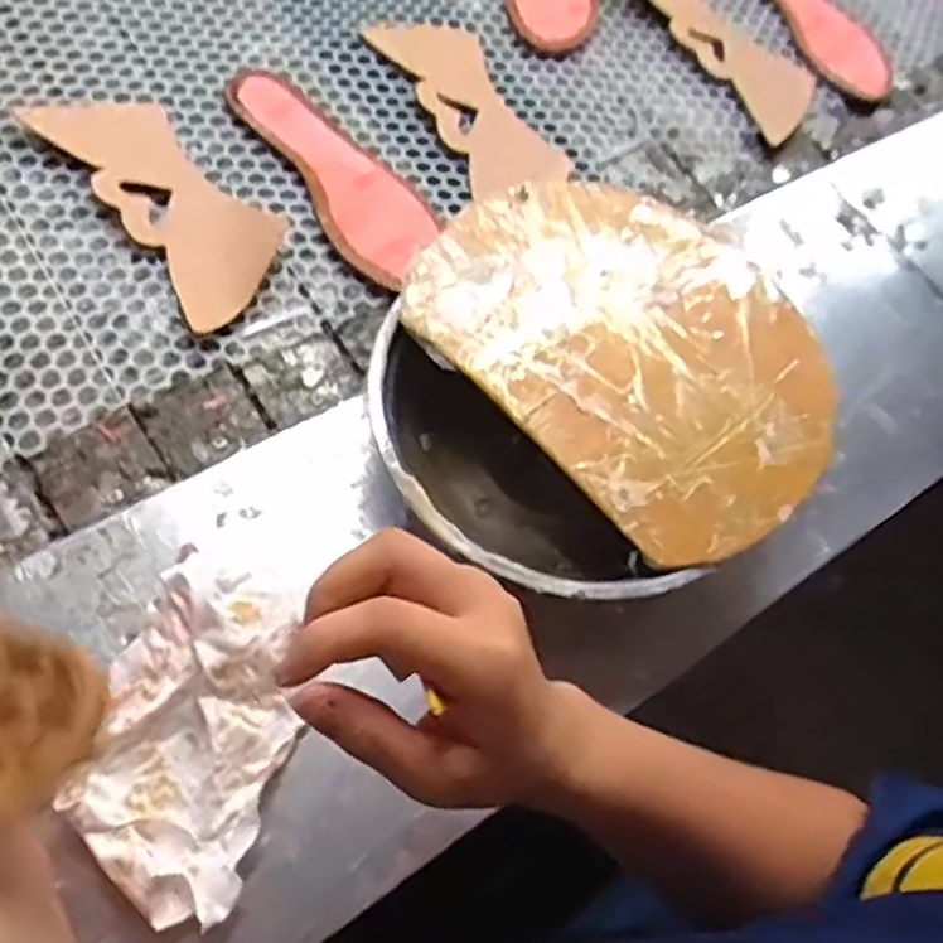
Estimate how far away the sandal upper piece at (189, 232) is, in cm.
57.9
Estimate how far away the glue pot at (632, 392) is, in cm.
49.6
